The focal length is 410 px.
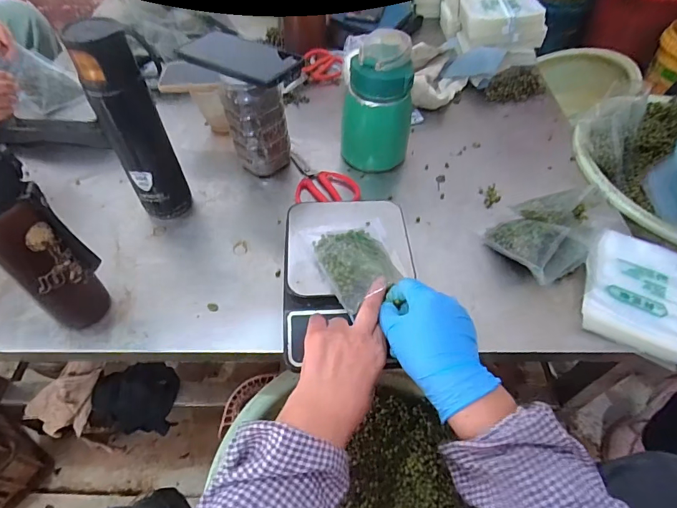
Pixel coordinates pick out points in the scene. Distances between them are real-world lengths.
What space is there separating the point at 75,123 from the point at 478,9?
759mm

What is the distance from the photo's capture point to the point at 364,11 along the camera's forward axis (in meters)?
0.855

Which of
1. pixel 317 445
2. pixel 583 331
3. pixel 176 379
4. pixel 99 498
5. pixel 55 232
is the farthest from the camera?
pixel 99 498

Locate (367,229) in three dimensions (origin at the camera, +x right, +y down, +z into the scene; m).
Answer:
(0.035, -0.029, 0.507)

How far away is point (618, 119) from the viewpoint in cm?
60.0

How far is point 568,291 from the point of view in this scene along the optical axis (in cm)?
51.6

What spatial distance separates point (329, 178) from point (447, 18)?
540 millimetres

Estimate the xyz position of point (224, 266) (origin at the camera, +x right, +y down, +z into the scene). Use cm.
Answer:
(-15.0, 1.6, 54.7)

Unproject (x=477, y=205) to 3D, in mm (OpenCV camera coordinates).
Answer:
(205, -72, 612)

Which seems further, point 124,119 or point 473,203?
point 473,203

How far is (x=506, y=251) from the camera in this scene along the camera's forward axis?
52.8 cm

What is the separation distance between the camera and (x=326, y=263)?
0.463 m

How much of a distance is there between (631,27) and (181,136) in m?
1.453

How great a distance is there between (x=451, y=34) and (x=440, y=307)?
759 millimetres

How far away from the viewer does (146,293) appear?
0.519 m

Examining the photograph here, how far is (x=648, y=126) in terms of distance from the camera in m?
0.702

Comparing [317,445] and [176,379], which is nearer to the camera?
[317,445]

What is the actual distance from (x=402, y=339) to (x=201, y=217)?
0.370 metres

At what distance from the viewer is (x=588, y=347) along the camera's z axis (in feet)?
1.547

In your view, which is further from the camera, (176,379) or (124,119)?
(176,379)

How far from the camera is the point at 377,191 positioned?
635mm

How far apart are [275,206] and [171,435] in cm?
54.2

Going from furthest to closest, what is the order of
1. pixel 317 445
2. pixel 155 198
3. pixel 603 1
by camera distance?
1. pixel 603 1
2. pixel 155 198
3. pixel 317 445
